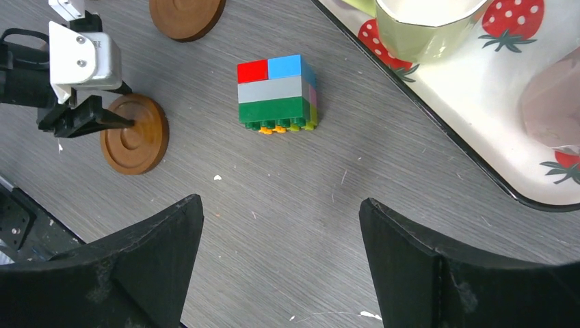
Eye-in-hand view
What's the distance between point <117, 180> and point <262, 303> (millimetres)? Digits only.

262

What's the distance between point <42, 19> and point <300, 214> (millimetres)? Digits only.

512

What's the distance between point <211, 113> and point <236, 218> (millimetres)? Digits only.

133

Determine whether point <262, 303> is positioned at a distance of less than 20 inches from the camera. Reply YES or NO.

YES.

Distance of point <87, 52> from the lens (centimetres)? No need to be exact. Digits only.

23

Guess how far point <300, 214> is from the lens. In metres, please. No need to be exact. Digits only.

0.33

